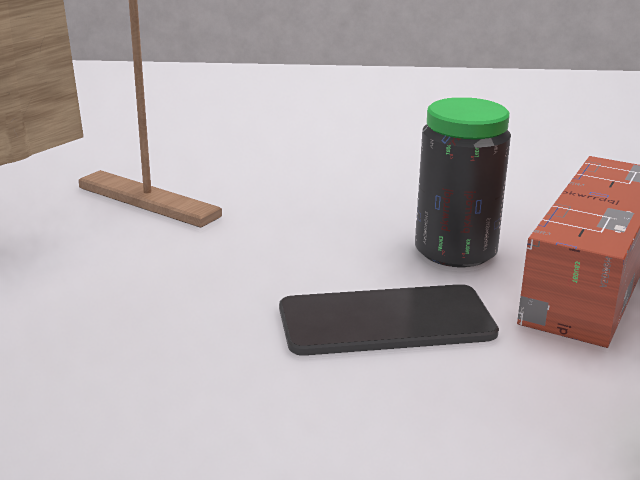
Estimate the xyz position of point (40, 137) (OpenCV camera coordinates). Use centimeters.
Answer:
(-22.6, -8.3, 73.0)

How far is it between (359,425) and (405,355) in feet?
0.290

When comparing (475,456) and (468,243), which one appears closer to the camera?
(475,456)

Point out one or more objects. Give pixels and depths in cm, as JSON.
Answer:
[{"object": "jar", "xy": [462, 181], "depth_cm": 72.8}]

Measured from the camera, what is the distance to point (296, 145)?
1.030 m

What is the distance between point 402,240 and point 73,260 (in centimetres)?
28.8

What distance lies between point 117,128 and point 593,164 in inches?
22.11

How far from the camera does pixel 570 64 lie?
147.01 inches

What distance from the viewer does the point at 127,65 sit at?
1.321 metres

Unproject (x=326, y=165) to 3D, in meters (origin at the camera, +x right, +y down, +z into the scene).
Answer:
(0.007, -0.080, 0.976)

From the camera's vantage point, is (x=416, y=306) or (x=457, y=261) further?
(x=457, y=261)

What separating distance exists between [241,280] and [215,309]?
1.96 inches

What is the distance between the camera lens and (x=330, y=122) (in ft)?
3.622

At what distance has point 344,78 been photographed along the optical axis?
4.187ft

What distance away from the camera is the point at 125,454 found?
0.546m

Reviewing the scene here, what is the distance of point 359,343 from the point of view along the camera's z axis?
64.6cm

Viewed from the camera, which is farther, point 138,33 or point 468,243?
point 138,33

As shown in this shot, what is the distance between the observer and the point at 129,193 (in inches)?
34.26
